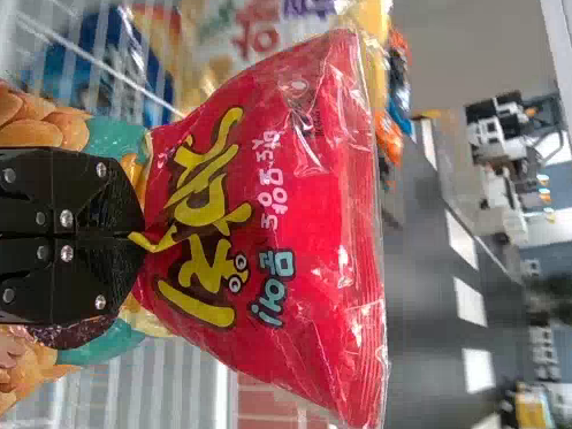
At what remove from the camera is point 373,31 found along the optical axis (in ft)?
1.47

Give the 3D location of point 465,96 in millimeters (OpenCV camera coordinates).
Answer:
(900, -595, 2269)

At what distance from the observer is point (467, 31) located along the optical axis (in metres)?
1.92

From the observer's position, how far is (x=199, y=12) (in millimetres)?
508

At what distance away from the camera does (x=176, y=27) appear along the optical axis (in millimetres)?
525

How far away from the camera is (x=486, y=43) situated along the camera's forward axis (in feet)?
6.39

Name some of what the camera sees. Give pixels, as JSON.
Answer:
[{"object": "red snack bag", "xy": [282, 219]}]

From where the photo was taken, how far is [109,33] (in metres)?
0.50

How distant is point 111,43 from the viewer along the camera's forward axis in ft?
1.64

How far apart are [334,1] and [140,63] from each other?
215mm

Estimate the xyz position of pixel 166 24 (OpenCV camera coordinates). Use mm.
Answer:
(-136, -216, 525)

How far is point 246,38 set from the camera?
0.46 metres

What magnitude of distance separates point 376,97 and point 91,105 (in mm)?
302
